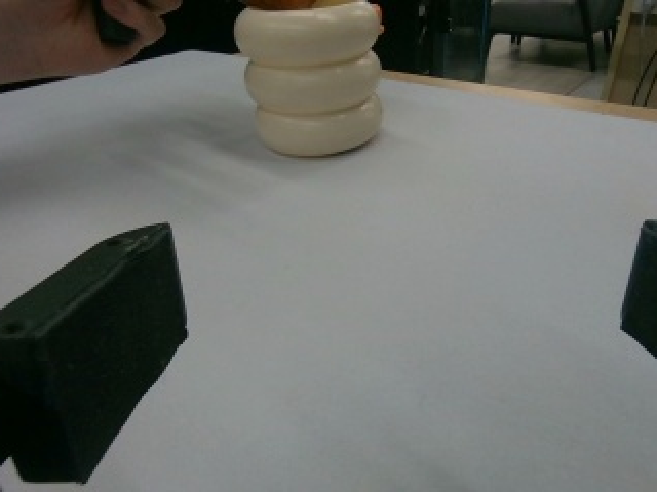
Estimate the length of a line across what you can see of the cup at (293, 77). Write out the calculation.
True span ≈ 9.6 cm
Edges: (245, 77), (378, 77)
Span in pixels = 378 − 245 = 133 px
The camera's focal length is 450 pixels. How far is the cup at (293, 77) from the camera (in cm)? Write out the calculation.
Depth = focal length × true span / span in pixels = 450 × 9.6 / 133 = 32.5 cm
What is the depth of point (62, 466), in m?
0.060
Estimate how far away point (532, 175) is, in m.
0.297
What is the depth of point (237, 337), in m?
0.191
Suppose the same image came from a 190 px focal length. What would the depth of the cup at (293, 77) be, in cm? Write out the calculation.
Depth = focal length × true span / span in pixels = 190 × 9.6 / 133 = 13.7 cm
